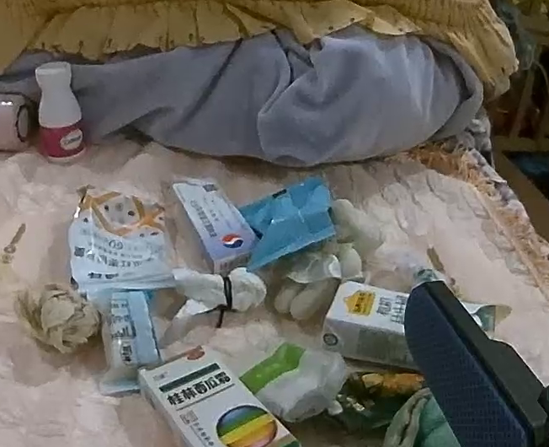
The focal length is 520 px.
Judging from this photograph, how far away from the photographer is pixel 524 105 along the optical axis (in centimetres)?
118.5

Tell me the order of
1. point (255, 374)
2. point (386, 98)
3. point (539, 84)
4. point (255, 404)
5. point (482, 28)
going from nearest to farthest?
point (255, 404), point (255, 374), point (386, 98), point (482, 28), point (539, 84)

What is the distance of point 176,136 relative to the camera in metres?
0.548

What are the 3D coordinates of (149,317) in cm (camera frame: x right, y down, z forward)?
(-8.7, 6.8, 35.9)

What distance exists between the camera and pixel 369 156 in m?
0.547

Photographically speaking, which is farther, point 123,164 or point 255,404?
point 123,164

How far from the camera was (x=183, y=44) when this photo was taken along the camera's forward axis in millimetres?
511

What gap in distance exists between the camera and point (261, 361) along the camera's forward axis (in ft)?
1.212

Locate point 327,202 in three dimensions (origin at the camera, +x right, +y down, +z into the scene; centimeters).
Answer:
(4.5, -1.7, 44.4)

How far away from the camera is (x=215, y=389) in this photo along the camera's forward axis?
30.9 cm

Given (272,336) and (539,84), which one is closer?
(272,336)

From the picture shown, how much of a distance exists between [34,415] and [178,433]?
10.0cm

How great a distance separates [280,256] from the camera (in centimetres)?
40.2

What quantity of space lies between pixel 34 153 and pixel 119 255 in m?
0.214

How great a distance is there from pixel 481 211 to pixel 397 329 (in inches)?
8.39

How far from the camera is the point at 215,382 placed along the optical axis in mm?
314

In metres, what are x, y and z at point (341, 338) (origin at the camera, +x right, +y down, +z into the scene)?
(0.048, 0.081, 0.358)

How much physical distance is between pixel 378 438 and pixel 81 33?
49.1cm

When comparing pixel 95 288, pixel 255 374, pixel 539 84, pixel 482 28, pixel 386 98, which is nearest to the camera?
pixel 255 374

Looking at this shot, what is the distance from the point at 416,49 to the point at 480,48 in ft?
0.298

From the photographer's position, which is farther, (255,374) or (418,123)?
(418,123)

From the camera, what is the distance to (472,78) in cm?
54.1

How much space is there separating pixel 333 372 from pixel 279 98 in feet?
0.904
